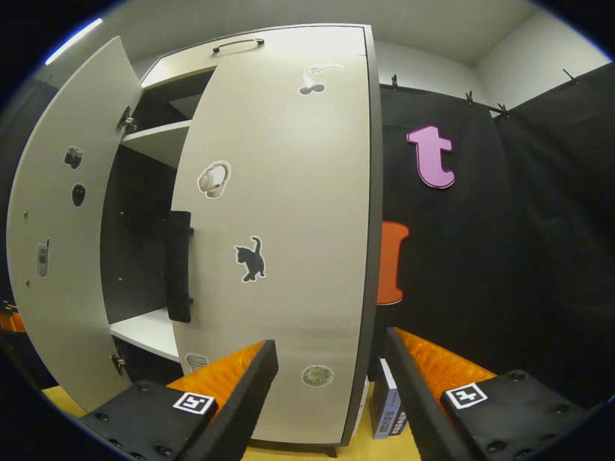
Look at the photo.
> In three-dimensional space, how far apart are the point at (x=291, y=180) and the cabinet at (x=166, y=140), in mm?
340 mm
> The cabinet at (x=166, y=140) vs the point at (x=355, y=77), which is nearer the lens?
the point at (x=355, y=77)
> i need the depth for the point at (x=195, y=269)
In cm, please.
28.0 cm
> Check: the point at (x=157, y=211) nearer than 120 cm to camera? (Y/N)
Y
